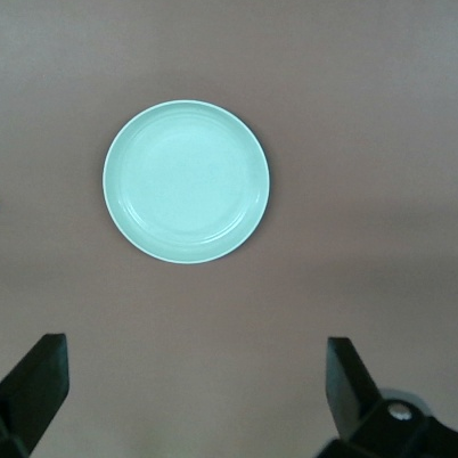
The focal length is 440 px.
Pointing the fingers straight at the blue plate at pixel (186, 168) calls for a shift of 4 cm to the left and 4 cm up.
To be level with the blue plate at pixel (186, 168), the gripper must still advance 39 cm.
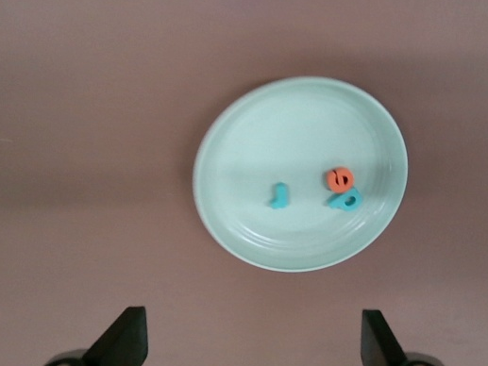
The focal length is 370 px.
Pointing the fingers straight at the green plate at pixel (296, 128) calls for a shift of 3 cm to the right and 9 cm up.
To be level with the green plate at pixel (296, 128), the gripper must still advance 18 cm.
